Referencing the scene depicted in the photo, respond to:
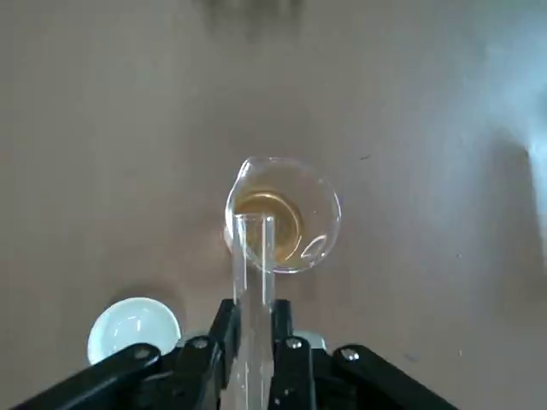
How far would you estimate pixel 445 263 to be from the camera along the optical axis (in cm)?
35.0

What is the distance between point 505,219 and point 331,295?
23.1 cm

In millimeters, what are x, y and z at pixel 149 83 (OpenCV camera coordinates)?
(-120, -121, 316)

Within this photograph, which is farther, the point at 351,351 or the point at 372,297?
the point at 372,297

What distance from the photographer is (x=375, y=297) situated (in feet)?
1.070

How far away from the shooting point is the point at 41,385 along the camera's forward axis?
25.3 cm

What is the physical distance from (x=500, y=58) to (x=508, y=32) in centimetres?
4.5

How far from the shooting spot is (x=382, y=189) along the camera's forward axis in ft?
1.148

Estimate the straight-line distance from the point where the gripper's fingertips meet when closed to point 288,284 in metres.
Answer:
0.156

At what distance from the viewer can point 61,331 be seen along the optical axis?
26.2 cm

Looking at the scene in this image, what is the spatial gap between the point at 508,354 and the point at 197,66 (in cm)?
43.8

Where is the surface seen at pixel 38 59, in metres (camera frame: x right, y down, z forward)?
(-0.213, -0.136, 0.297)

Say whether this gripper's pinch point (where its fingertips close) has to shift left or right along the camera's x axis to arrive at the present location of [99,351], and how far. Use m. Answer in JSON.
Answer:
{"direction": "left", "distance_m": 0.124}

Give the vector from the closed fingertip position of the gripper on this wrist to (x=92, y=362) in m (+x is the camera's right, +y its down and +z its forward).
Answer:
(-0.127, 0.063, 0.088)

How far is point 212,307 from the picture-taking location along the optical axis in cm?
29.0

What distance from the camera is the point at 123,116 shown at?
305mm

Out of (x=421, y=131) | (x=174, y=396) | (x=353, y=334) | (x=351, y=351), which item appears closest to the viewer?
(x=174, y=396)

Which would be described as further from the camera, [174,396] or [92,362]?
[92,362]

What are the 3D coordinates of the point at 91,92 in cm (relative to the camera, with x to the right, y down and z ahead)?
(-16.9, -10.8, 30.2)

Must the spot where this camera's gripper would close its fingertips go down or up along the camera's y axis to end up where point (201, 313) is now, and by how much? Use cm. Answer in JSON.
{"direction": "down", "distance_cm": 3.9}

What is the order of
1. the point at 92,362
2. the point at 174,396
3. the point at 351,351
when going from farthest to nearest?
the point at 92,362 > the point at 351,351 > the point at 174,396

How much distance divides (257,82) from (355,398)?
0.311 m

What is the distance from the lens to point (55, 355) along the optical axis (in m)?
0.259

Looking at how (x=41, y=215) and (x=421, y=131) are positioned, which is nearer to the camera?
(x=41, y=215)

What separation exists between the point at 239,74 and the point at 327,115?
10.1cm

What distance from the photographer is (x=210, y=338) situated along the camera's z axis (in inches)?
4.45

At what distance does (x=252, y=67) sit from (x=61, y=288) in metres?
0.270
